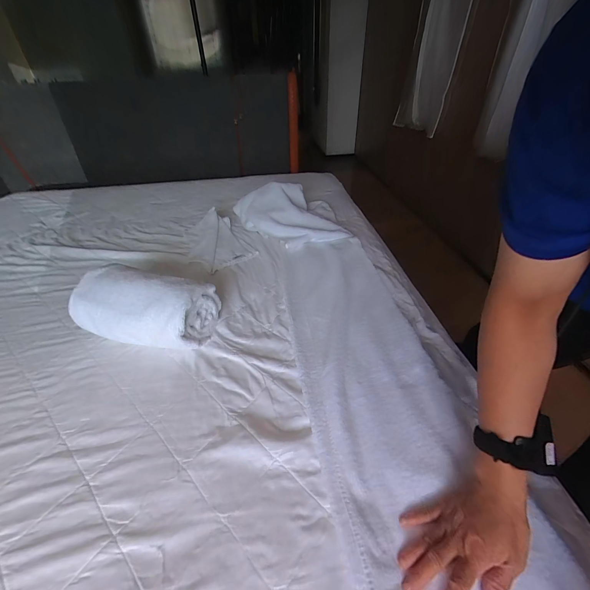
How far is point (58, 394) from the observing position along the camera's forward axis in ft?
1.791

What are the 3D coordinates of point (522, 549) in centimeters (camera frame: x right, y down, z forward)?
(24.8, 27.7, 31.6)

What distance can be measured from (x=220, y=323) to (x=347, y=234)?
0.493 m

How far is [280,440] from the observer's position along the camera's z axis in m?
0.455

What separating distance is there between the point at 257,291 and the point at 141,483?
469 millimetres

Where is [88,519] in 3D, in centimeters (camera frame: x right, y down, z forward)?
(-27.8, 30.2, 39.1)

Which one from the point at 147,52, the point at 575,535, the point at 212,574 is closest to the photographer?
the point at 212,574

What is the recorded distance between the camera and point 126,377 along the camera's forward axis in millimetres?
569

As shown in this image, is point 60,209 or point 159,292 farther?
point 60,209

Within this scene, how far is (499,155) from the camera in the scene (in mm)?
1388

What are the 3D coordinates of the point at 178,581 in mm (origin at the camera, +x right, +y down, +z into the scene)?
(-137, 338, 342)

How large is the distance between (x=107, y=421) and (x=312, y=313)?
44.0 cm

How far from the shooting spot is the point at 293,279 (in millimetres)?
792

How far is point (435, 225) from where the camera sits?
187.1 centimetres

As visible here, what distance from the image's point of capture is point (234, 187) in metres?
1.374

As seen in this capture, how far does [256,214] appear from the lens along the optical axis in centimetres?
96.5

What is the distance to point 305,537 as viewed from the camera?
1.212ft

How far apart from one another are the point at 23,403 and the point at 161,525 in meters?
0.370

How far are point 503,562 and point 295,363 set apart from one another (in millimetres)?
375

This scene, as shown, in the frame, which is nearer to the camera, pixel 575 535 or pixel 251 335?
pixel 575 535

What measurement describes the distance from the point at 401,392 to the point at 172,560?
1.310 feet

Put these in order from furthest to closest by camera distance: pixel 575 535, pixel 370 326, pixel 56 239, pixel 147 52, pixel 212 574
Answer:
pixel 147 52
pixel 56 239
pixel 370 326
pixel 575 535
pixel 212 574

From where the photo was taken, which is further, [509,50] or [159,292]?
[509,50]
